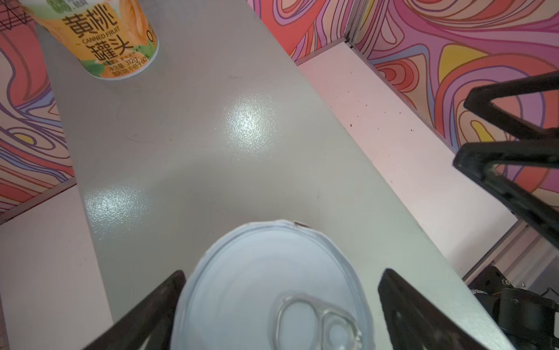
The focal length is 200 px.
From the gripper's perspective, how far above or below its aim is the yellow fruit-print tin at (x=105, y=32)? Give it in millimeters. A rough figure will do. 110 mm up in the tool frame.
What is the depth gap between the gripper fingertips and the yellow fruit-print tin, along the approach direction only? Give it in millimeters. A rough figure will do. About 122 mm.
Does reaching the yellow fruit-print tin mean moving the hand left or right? I'd say left.
